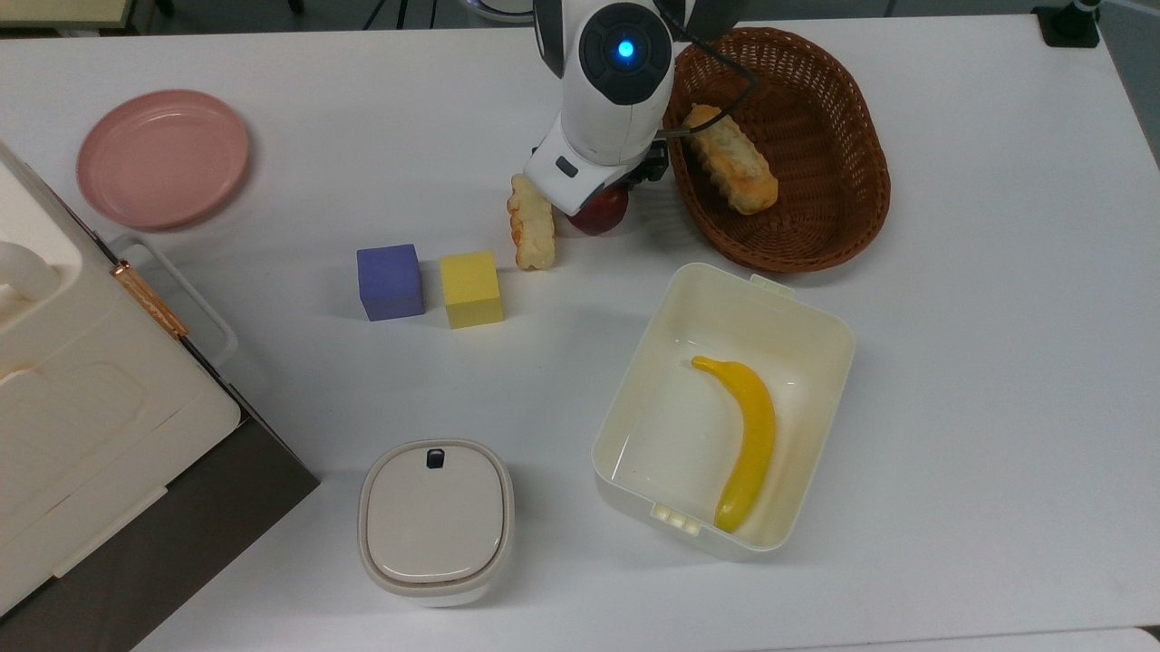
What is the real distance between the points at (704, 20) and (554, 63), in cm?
12.7
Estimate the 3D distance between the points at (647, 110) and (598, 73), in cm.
4.9
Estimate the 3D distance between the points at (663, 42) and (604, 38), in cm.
4.4
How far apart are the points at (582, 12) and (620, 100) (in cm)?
7.4
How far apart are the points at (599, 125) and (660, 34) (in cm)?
8.2
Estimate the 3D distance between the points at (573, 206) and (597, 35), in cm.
18.0
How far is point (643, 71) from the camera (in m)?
0.590
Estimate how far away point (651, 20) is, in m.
0.590
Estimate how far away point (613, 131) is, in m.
0.638
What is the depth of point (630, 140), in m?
0.659
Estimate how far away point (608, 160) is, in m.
0.710
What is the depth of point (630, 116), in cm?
61.1
